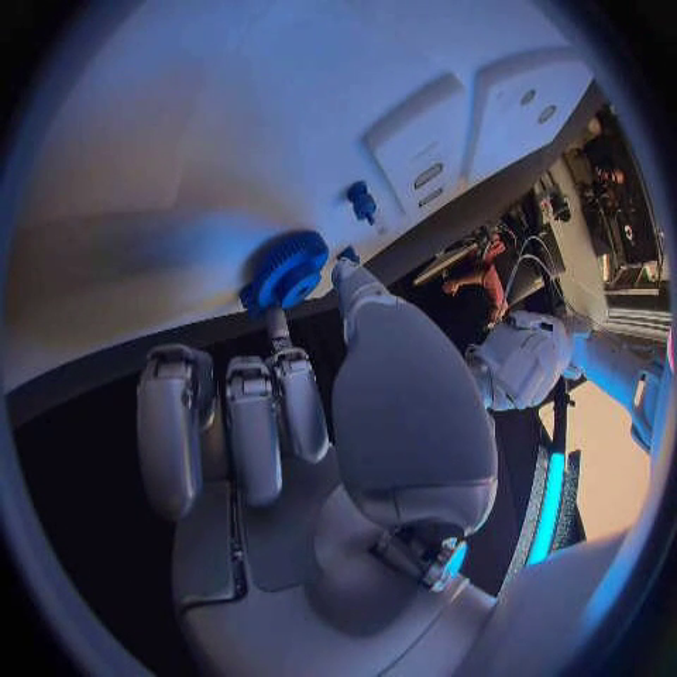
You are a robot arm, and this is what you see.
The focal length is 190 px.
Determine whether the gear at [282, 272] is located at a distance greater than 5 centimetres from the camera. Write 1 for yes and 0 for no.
1
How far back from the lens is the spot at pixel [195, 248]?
7.5 centimetres
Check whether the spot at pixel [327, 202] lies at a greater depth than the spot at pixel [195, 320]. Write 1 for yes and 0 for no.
0
